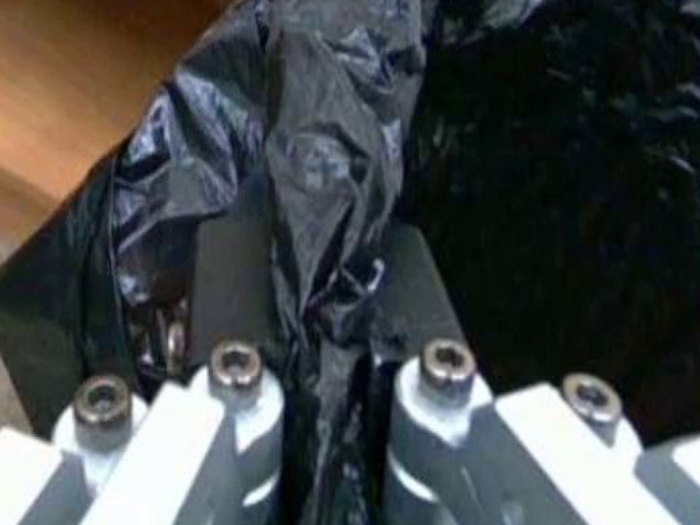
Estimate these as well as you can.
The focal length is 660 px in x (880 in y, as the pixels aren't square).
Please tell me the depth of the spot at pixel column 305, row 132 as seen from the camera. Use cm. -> 11 cm
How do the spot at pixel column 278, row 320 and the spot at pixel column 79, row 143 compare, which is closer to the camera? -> the spot at pixel column 278, row 320
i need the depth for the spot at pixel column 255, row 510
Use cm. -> 9 cm
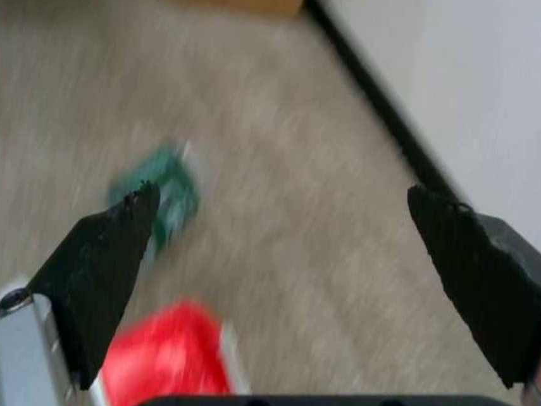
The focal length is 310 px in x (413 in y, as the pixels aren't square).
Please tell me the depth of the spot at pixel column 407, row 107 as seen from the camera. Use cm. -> 62 cm
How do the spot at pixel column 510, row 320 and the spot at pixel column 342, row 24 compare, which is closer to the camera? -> the spot at pixel column 510, row 320
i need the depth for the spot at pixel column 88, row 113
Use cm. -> 32 cm
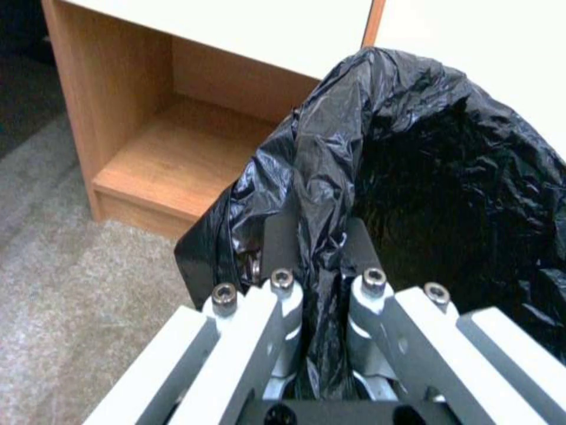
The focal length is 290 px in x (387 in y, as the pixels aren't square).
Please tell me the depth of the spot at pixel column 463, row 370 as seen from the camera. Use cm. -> 6 cm
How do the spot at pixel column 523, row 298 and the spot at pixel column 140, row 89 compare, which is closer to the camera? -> the spot at pixel column 523, row 298
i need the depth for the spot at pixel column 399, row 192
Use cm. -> 19 cm
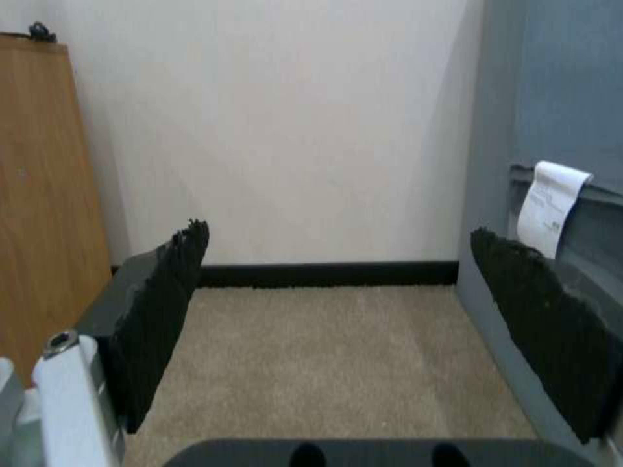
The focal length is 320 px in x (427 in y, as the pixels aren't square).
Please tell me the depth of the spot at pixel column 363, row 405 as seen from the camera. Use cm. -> 52 cm
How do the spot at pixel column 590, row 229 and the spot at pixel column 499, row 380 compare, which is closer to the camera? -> the spot at pixel column 590, row 229
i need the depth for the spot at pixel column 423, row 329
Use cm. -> 67 cm
